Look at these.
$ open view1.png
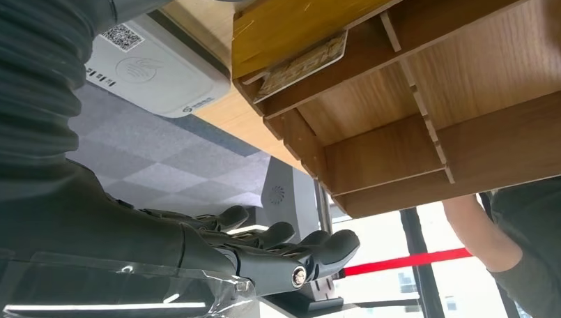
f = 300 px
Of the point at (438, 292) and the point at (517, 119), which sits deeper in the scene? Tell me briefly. That's the point at (438, 292).
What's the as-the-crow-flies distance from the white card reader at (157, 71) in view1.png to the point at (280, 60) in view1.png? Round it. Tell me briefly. My estimate is 11 cm.
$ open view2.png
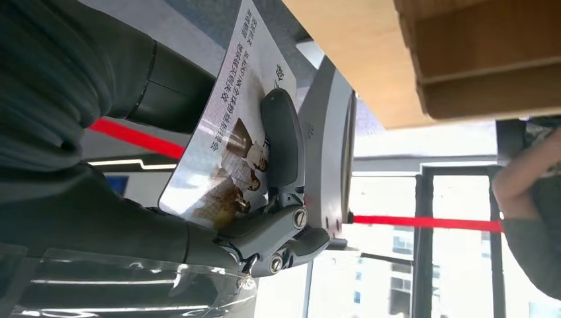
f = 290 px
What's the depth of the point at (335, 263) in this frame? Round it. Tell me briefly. It's roughly 371 cm from the lens.
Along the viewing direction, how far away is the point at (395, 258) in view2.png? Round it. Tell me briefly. About 336 cm.
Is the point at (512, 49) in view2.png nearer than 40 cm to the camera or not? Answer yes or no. Yes
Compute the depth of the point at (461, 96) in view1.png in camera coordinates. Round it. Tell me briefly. It's 24 cm away.
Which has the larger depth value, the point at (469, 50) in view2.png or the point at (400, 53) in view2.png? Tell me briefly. The point at (400, 53) in view2.png is further away.
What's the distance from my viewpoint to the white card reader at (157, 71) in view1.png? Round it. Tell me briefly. Maybe 24 cm.
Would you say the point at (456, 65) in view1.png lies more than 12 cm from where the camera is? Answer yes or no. Yes
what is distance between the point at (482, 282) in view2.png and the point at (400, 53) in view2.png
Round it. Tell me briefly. Looks like 343 cm.
